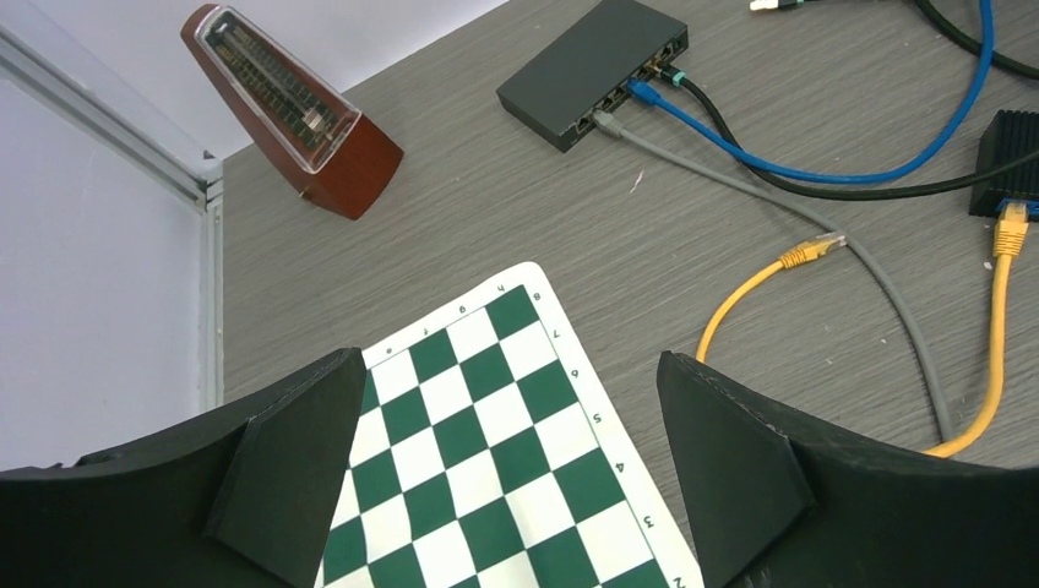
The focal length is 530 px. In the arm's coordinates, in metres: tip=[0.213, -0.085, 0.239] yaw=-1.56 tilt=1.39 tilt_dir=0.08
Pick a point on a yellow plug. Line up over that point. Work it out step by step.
Yellow plug: pixel (806, 251)
Spot straight below the gripper: (632, 487)
Error right in the picture: about 0.137 m
Error up in the picture: about 0.143 m
Picture right, in the arm's axes = (cos(yaw), sin(yaw)) = (cos(-1.56), sin(-1.56)) = (0.011, -1.000)
Picture up, in the arm's axes = (-sin(yaw), cos(yaw)) = (1.000, 0.011)
Move = error right * picture right + error up * picture up = 0.137 * (0.011, -1.000) + 0.143 * (1.000, 0.011) = (0.145, -0.135) m
Target = tip + move = (0.213, -0.085) + (0.145, -0.135) = (0.358, -0.220) m
Length of the move = sqrt(0.145^2 + (-0.135)^2) = 0.198 m
Already lined up (within 0.02 m)? 0.198 >= 0.02, so no
